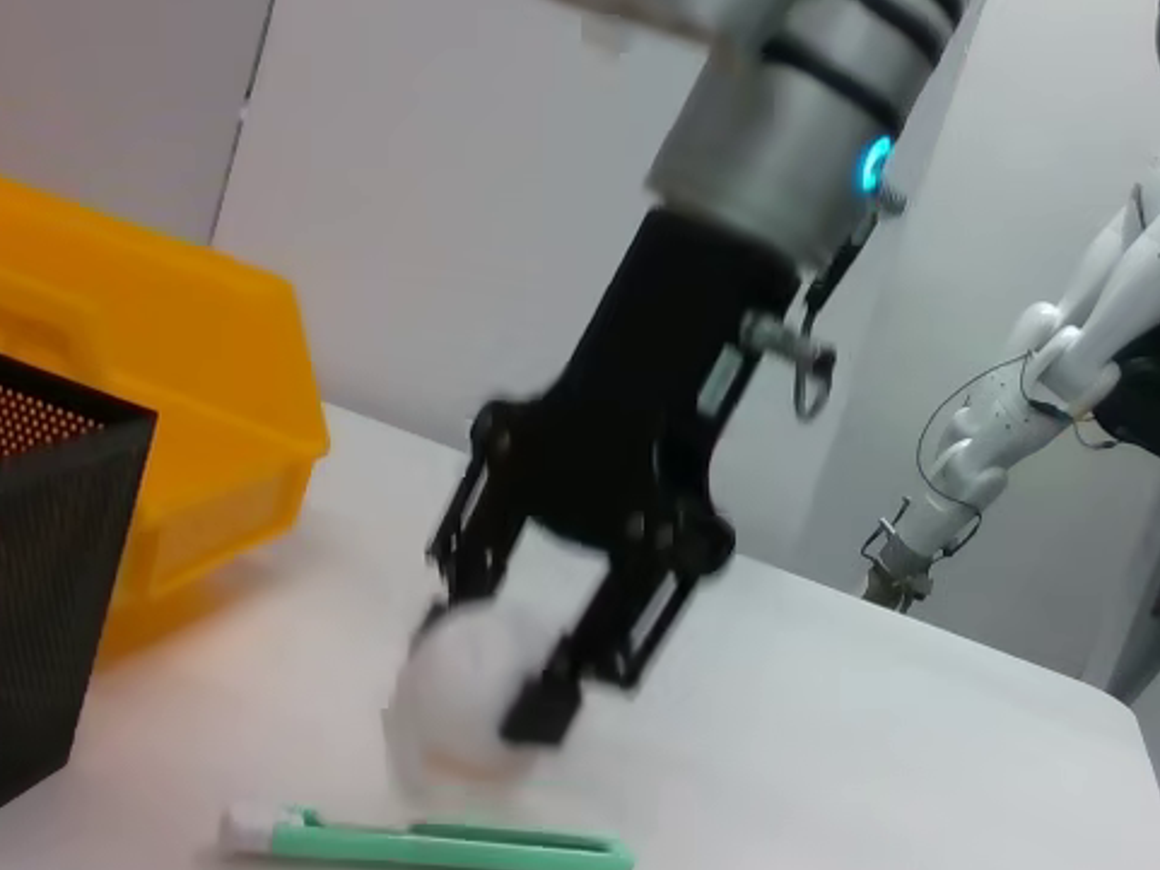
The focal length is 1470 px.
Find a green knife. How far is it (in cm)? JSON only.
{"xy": [444, 844], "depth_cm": 43.2}
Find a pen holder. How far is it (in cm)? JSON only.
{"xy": [10, 555], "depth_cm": 36.0}
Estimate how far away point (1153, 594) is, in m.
2.08
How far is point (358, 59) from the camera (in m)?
0.88
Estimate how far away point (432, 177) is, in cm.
89.1
